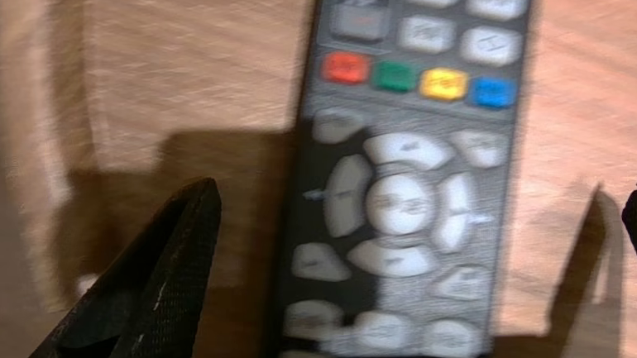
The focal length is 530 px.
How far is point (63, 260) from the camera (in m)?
0.121
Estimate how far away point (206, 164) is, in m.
0.126
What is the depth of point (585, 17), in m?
0.134
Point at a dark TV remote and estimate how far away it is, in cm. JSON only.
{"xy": [382, 288], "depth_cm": 11.2}
